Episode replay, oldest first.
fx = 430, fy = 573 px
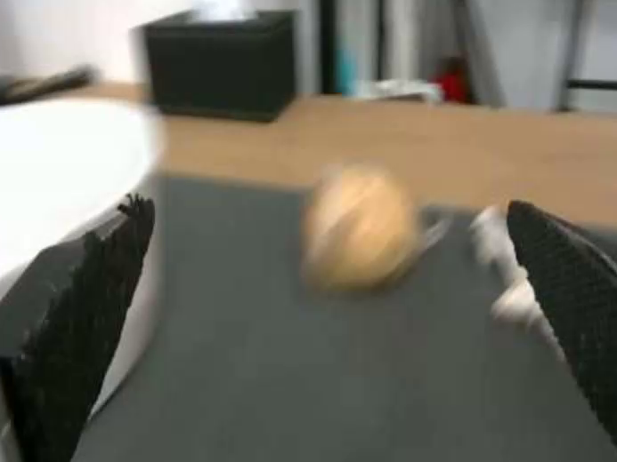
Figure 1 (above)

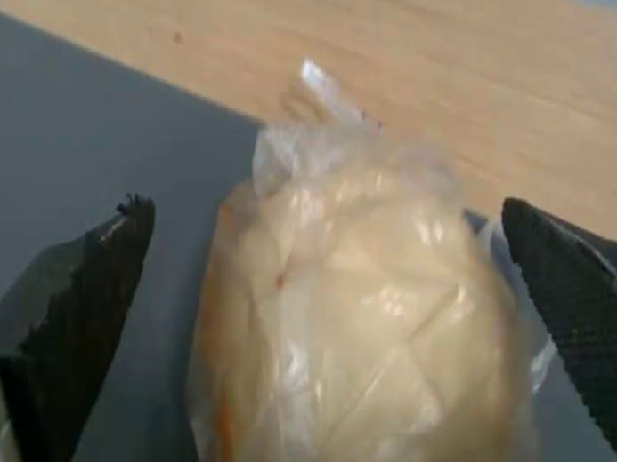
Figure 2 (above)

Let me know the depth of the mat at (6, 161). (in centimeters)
15.2

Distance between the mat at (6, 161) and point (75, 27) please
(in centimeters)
7.7

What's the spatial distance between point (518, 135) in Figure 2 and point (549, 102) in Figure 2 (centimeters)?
4.2

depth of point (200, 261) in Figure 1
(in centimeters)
34.8

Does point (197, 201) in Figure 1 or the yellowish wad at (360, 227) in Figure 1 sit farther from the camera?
point (197, 201) in Figure 1

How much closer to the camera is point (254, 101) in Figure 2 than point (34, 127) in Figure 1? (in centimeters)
13.6

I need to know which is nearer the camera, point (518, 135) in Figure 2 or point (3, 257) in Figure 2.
point (3, 257) in Figure 2

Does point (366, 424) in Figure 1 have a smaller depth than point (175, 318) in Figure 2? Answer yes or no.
No

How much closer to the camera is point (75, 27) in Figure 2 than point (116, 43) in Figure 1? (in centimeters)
55.9

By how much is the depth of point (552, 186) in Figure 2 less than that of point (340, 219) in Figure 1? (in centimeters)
8.9

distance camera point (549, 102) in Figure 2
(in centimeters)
24.4

